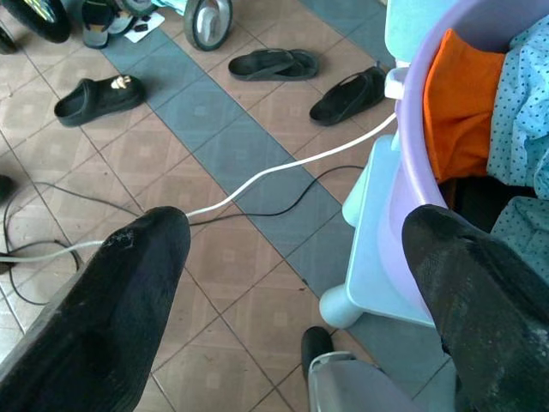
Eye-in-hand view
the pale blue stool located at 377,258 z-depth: 51.5 centimeters
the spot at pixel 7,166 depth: 96.7 centimeters
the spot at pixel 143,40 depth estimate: 106.3 centimeters
